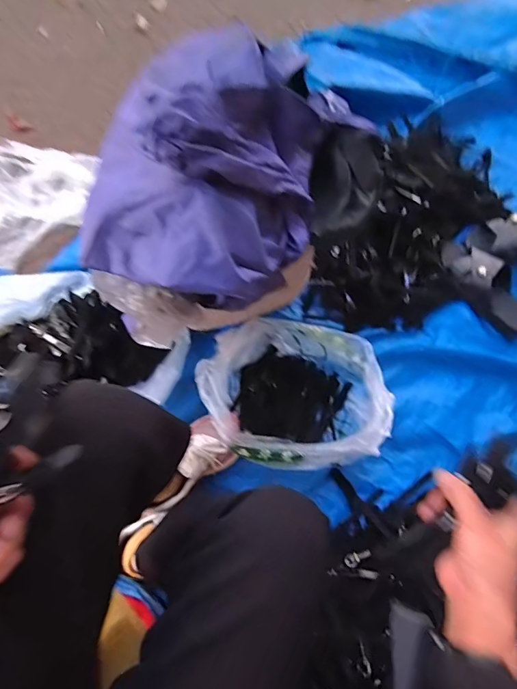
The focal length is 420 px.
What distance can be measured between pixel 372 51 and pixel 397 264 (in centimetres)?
62.9

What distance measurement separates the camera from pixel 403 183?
0.85 m

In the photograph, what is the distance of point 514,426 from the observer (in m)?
0.78

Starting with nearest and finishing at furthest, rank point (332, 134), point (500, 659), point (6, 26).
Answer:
point (500, 659) < point (332, 134) < point (6, 26)

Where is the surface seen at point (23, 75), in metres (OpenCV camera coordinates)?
(-0.599, -0.686, 1.069)

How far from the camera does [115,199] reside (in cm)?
50.5

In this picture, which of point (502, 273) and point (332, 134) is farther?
point (502, 273)

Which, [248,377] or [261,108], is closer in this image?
[261,108]

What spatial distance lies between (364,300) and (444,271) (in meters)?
0.18

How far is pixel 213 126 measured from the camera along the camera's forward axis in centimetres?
45.7

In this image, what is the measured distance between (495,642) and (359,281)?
0.64m

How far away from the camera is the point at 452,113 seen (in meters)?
0.98

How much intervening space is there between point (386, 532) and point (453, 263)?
1.728 ft

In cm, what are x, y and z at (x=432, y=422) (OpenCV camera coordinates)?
(32.2, 14.3, 77.5)

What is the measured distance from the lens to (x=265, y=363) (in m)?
0.78

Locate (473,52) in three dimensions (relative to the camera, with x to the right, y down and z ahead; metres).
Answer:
(0.535, -0.725, 1.042)

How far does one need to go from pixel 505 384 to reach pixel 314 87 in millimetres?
632

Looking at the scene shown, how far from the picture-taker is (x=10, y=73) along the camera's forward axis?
1.06 metres

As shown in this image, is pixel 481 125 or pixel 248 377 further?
pixel 481 125

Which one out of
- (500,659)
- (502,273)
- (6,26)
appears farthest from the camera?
(6,26)

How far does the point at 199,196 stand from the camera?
46.7 cm

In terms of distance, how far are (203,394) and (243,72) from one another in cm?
46.4

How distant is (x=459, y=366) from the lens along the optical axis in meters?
0.81
